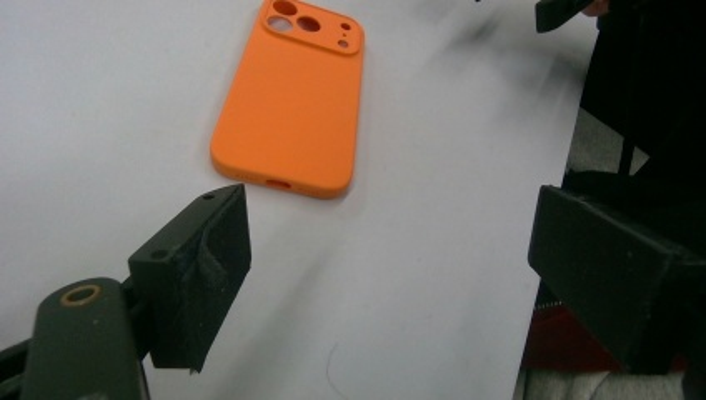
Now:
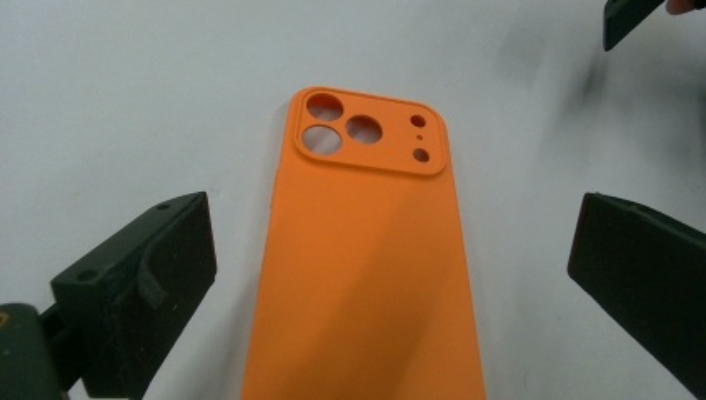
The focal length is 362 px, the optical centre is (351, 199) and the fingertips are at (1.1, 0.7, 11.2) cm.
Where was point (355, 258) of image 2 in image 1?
[291, 84]
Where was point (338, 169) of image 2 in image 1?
[288, 40]
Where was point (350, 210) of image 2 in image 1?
[292, 61]
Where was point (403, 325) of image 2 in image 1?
[314, 117]
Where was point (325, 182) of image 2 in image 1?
[279, 45]
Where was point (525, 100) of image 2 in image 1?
[428, 34]
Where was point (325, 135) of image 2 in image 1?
[282, 23]
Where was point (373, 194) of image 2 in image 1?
[308, 56]
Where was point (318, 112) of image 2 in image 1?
[280, 11]
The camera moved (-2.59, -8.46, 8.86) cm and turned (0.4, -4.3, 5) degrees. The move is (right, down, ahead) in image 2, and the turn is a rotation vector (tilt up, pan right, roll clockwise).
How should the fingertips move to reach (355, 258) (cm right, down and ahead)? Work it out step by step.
In image 1: (291, 84)
Lens distortion: small
With the camera's turn undone = (291, 84) rotated by (-0.4, 4.3, -5) degrees = (309, 92)
Shift in y = 92 - 258 = -166 px
Pixels from centre = 92 - 199 = -107 px
Depth = (focal length × move down - pixels from centre × move ahead) / shift = (362 × (-8.46) - (-107) × 8.86) / (-166) = (-3062.52 - (-948.02)) / (-166) = -2114.5 / (-166) = 12.7 cm
Right of the camera = (x - centre x) × depth / focal length = (355 - 351) × 12.7 / 362 = 0.1 cm
Down from the camera = (y - centre y) × depth / focal length = (258 - 199) × 12.7 / 362 = 2.1 cm
From the fingertips = (right, down, depth) - fingertips = (0.1, 2.1, 12.7) - (1.1, 0.7, 11.2) = (-1.0, 1.4, 1.5) cm
Between the fingers? maybe
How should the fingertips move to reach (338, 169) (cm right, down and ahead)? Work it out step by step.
In image 1: (288, 40)
Lens distortion: small
With the camera's turn undone = (288, 40) rotated by (-0.4, 4.3, -5) degrees = (303, 50)
Shift in y = 50 - 169 = -119 px
Pixels from centre = 50 - 199 = -149 px
Depth = (focal length × move down - pixels from centre × move ahead) / shift = (362 × (-8.46) - (-149) × 8.86) / (-119) = (-3062.52 - (-1320.14)) / (-119) = -1742.38 / (-119) = 14.6 cm
Right of the camera = (x - centre x) × depth / focal length = (338 - 351) × 14.6 / 362 = -0.5 cm
Down from the camera = (y - centre y) × depth / focal length = (169 - 199) × 14.6 / 362 = -1.2 cm
From the fingertips = (right, down, depth) - fingertips = (-0.5, -1.2, 14.6) - (1.1, 0.7, 11.2) = (-1.6, -1.9, 3.4) cm
Between the fingers? no
